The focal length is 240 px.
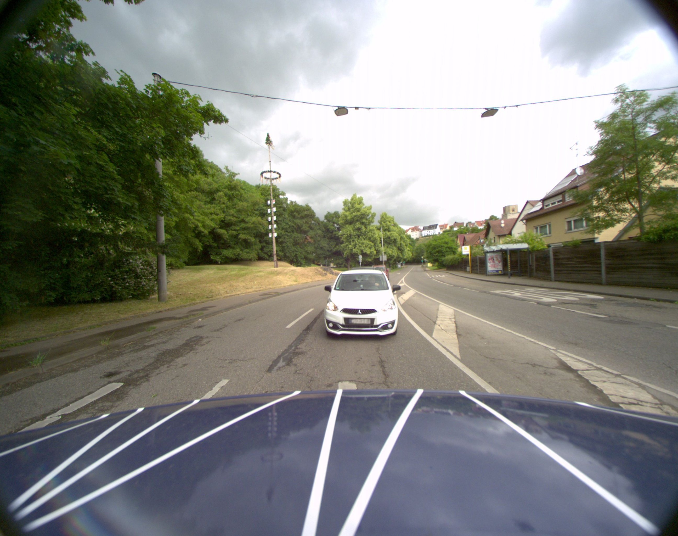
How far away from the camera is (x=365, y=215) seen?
43.9m

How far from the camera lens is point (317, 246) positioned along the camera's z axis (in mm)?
62587

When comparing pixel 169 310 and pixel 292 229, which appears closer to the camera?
pixel 169 310

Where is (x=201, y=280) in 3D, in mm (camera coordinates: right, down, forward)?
(-10435, 762, 17923)

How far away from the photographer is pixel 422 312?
8.55m

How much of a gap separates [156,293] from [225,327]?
5.18m

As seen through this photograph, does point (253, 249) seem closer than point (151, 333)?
No

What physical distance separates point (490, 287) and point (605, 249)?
5514 millimetres

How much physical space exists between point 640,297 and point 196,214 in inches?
1129

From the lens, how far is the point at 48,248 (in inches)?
272

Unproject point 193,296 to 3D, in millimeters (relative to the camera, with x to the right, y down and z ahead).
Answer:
(-7549, 1340, 12208)

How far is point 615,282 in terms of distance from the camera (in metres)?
10.9

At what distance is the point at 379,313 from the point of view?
15.7 ft

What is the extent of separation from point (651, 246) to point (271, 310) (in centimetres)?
1531

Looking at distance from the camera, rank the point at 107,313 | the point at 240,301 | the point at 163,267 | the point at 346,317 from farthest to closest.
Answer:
1. the point at 240,301
2. the point at 163,267
3. the point at 107,313
4. the point at 346,317

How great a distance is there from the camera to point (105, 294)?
9506 mm

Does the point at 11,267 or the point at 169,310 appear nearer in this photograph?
the point at 11,267

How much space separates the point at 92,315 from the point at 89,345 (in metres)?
3.98

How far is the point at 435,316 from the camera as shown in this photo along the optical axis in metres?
7.76

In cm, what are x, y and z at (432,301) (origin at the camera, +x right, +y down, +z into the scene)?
(414, 140, 1070)

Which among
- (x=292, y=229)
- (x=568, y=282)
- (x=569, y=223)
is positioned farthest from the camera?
(x=292, y=229)

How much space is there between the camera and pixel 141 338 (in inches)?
232

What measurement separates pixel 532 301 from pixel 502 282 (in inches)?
289
